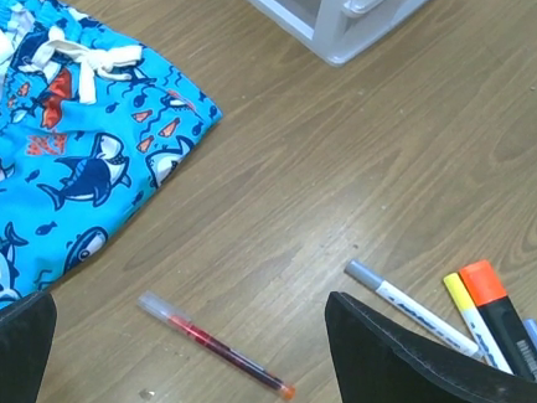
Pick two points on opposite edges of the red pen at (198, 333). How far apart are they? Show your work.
True size ≈ 14.2 cm
Endpoints: (140, 296), (293, 393)
Apparent size = √((293 - 140)² + (393 - 296)²) = 181 px
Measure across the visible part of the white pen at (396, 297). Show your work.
True size ≈ 12.2 cm
Endpoints: (349, 264), (480, 357)
Apparent size = √((480 - 349)² + (357 - 264)²) = 161 px
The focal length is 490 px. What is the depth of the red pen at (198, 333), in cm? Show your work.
Distance = focal length × true size / apparent size = 490 × 14.2 / 181 = 38.4 cm
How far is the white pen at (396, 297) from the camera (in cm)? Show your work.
Distance = focal length × true size / apparent size = 490 × 12.2 / 161 = 37.1 cm
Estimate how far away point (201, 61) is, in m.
0.488
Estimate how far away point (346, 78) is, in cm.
47.8
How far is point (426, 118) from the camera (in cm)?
46.0
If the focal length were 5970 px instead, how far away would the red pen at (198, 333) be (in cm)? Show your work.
Distance = focal length × true size / apparent size = 5970 × 14.2 / 181 = 468.4 cm
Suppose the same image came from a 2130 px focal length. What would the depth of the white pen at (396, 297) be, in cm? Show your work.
Distance = focal length × true size / apparent size = 2130 × 12.2 / 161 = 161.4 cm
